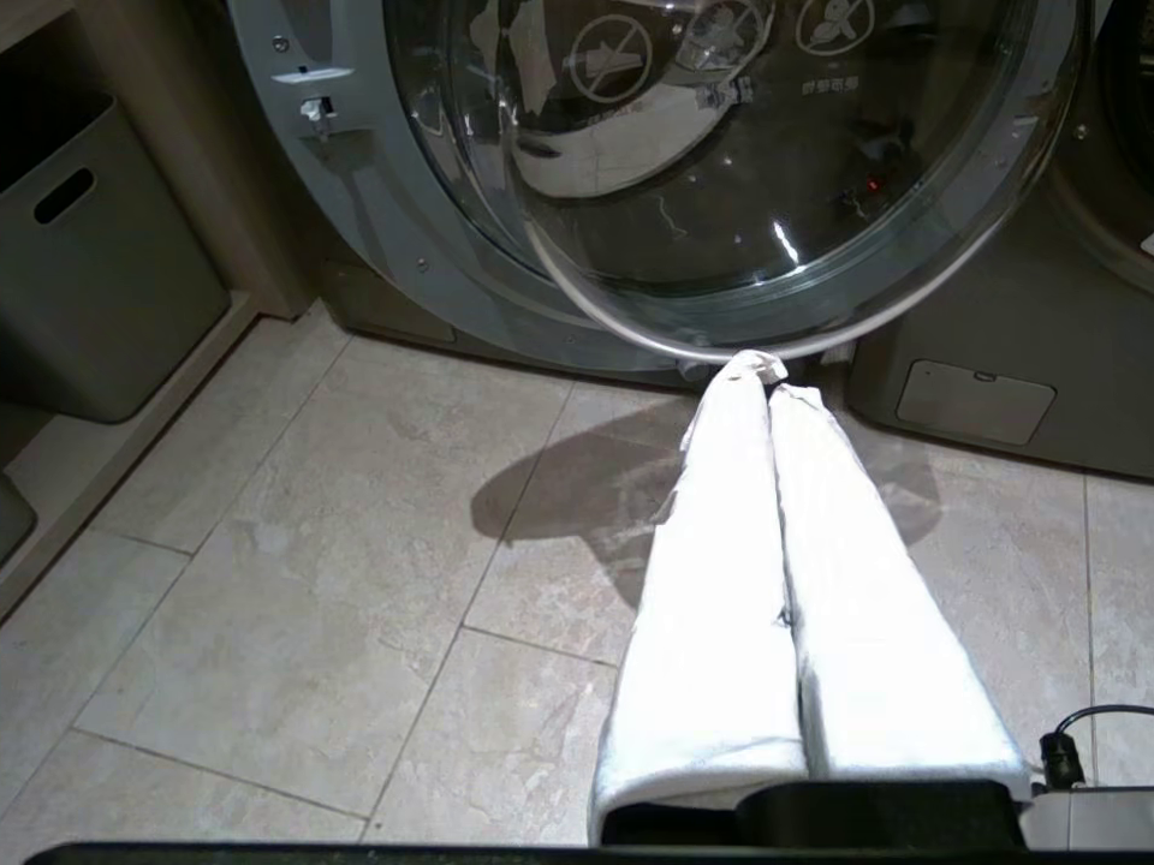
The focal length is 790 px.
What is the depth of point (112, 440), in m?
0.996
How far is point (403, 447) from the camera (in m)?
1.042
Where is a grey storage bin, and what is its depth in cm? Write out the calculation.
Pixel: (76, 298)
Edges: (76, 93), (76, 415)
Size in pixels = 415 - 93 = 322 px
Real size: about 37.7 cm
Depth = focal length * real size / size in pixels = 790 * 37.7 / 322 = 92.5 cm
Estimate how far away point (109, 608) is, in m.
0.912
